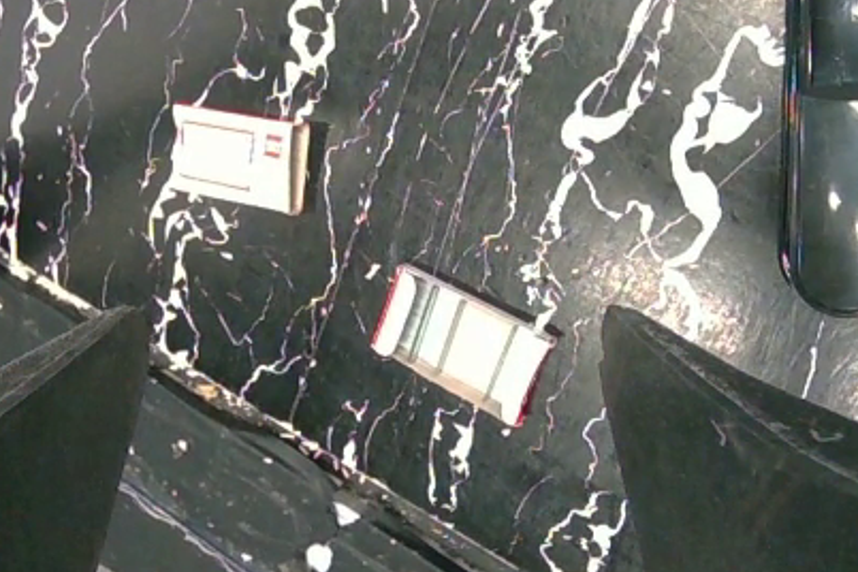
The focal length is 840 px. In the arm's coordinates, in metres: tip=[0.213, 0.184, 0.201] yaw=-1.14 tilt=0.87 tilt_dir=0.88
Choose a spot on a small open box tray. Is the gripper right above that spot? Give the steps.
Small open box tray: at (464, 342)
Where the gripper would land: (607, 223)
Gap right in the image ≈ -0.056 m
Gap up in the image ≈ -0.051 m
Image right, in the arm's axes = (cos(yaw), sin(yaw)) = (cos(-1.14), sin(-1.14)) = (0.418, -0.909)
Image up, in the arm's axes = (-sin(yaw), cos(yaw)) = (0.909, 0.418)
Move = gap right · image right + gap up · image up = -0.056 · (0.418, -0.909) + (-0.051) · (0.909, 0.418) = (-0.070, 0.030) m
Goal = tip + move = (0.213, 0.184) + (-0.070, 0.030) = (0.143, 0.214) m
Length of the move = √((-0.070)² + 0.030²) = 0.076 m
Lined up (within 0.02 m)? 0.076 ≥ 0.02, so no
